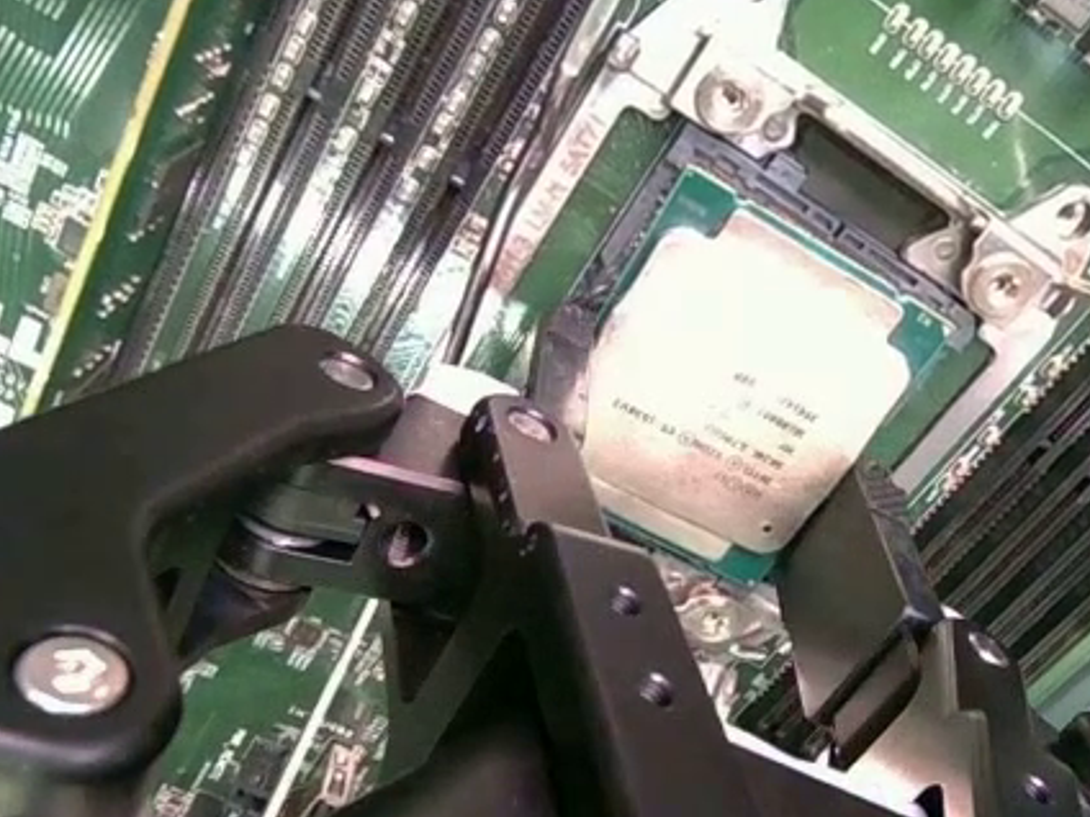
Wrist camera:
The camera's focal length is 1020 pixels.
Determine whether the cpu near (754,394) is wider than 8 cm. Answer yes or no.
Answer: No
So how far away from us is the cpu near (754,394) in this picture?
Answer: 146 mm
